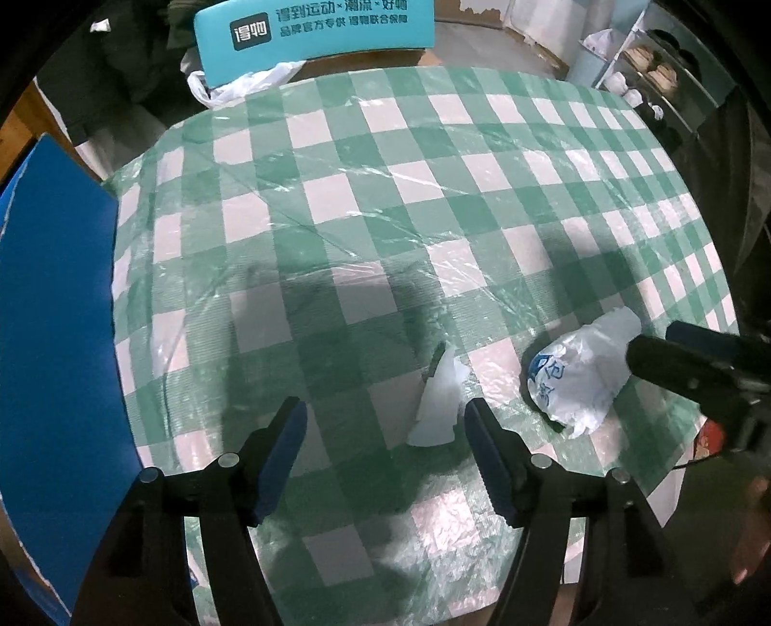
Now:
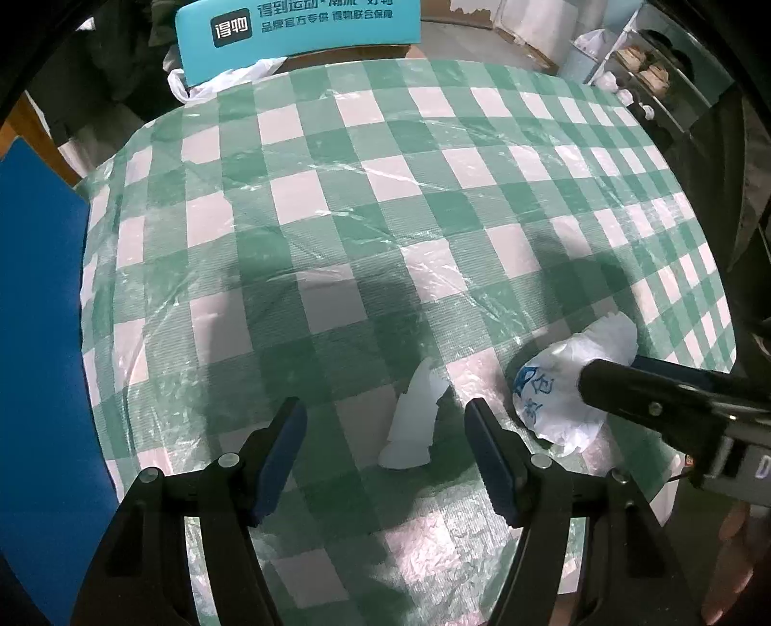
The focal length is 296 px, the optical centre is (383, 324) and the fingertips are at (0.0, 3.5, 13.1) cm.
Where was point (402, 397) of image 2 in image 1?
[429, 381]
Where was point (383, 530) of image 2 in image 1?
[409, 506]
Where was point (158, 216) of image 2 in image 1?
[194, 213]
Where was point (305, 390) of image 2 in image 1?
[341, 375]
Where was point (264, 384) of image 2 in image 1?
[303, 369]
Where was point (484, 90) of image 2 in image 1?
[499, 97]
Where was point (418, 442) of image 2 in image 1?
[443, 422]
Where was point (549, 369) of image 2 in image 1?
[560, 357]
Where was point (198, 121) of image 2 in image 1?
[228, 124]
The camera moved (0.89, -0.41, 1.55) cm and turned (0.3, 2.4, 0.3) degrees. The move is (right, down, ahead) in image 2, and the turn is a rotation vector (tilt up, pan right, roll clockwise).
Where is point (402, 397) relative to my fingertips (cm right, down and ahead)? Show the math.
Match in image 1: (429, 381)
Lens distortion: small
With the camera's turn undone = (429, 381) rotated by (-0.3, -2.4, -0.3) degrees = (417, 382)
Parallax in x = 417 - 402 = 15 px
Pixels from centre = 417 - 383 = 34 px
Depth = (focal length × move right - pixels from centre × move ahead) / parallax = (296 × 0.89 - 34 × 1.55) / 15 = (263.44 - 52.7) / 15 = 210.74 / 15 = 14.0 cm
Right of the camera = (x - centre x) × depth / focal length = (402 - 383) × 14.0 / 296 = 0.9 cm
Down from the camera = (y - centre y) × depth / focal length = (397 - 324) × 14.0 / 296 = 3.5 cm
Offset = (right, down, depth) - fingertips = (0.9, 3.5, 14.0) - (0.0, 3.5, 13.1) = (0.9, 0.0, 0.9) cm
Between the fingers? maybe
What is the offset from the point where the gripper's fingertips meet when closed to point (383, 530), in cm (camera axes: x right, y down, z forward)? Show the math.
Match in image 1: (409, 506)
Lens distortion: too large to triangulate
Depth by eye ≈ 12.0 cm
Right of the camera ≈ 0.0 cm
Down from the camera ≈ 10.1 cm
Offset = (right, down, depth) - fingertips = (0.0, 10.1, 12.0) - (0.0, 3.5, 13.1) = (0.0, 6.6, -1.1) cm
Between the fingers? no
